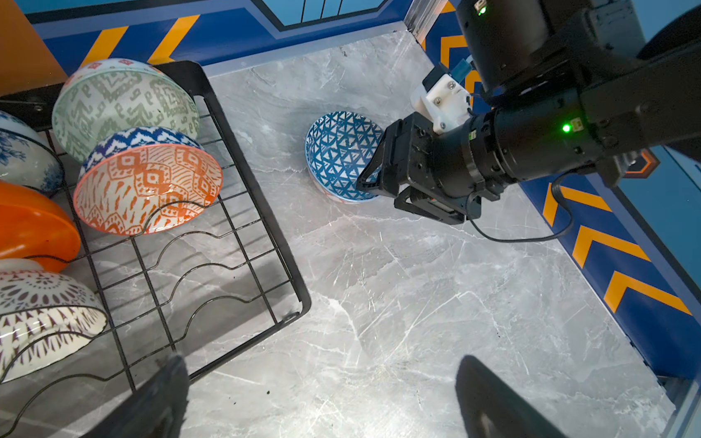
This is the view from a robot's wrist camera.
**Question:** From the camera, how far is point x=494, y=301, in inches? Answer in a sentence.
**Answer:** The estimated depth of point x=494, y=301 from the camera is 16.0 inches.

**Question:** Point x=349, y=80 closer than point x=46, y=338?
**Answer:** no

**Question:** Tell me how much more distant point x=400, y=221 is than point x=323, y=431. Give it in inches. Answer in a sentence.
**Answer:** From the camera, point x=400, y=221 is more distant than point x=323, y=431 by 4.4 inches.

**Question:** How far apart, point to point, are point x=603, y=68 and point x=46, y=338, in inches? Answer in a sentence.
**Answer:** The real-world distance between point x=603, y=68 and point x=46, y=338 is approximately 16.9 inches.

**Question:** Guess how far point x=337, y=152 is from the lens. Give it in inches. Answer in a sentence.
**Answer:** The distance from the camera to point x=337, y=152 is 14.6 inches.

